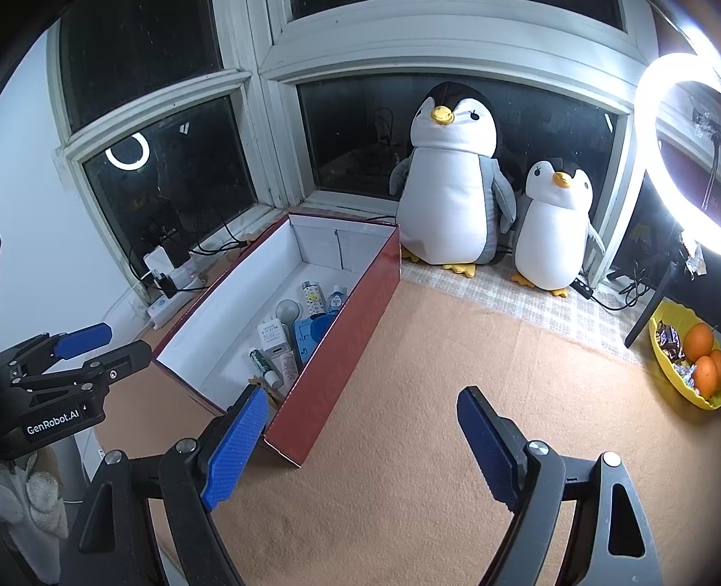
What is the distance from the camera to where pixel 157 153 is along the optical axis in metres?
0.404

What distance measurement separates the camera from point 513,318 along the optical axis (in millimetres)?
373

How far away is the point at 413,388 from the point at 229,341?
0.270m

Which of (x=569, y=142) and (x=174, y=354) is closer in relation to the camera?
(x=174, y=354)

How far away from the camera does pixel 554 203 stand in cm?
32.1

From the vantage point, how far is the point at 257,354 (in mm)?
354

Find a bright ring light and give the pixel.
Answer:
(681,145)

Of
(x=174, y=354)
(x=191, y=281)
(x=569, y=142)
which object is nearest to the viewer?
(x=174, y=354)

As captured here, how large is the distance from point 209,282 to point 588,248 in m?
0.735

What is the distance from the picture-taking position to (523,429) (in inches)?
10.09

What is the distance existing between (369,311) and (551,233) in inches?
11.43

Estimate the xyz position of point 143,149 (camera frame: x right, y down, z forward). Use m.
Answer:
(-0.413, -0.285, 0.371)

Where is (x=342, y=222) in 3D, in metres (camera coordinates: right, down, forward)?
(-0.026, -0.106, 0.416)

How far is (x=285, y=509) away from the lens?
0.222m

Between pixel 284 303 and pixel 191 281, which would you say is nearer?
pixel 284 303

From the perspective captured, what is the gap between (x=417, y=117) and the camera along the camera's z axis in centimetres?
36.2

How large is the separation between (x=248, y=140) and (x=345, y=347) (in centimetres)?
55.8

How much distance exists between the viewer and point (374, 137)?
1.759 feet
